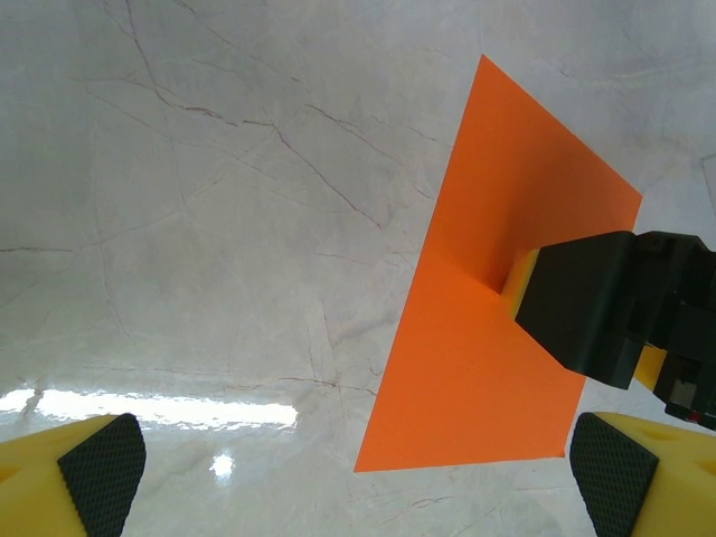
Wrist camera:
What depth would a depth sensor at the camera report for the orange paper sheet at (473, 392) (cm)?
24 centimetres
left or right to line up w/ the orange paper sheet at (473, 392)?
Right
